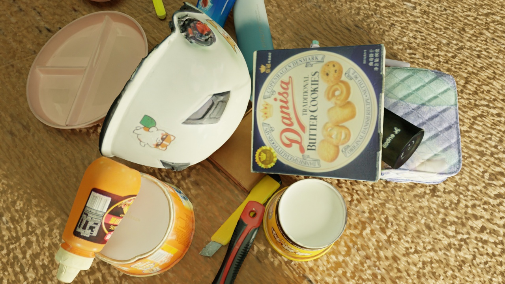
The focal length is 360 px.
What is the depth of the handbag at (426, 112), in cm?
60.4
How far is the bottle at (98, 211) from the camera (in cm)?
43.3
